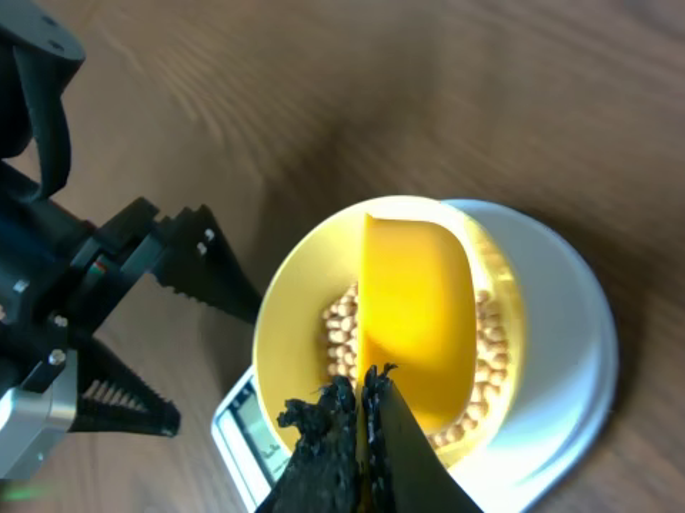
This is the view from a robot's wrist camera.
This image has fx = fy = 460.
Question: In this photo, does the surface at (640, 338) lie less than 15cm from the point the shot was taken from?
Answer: No

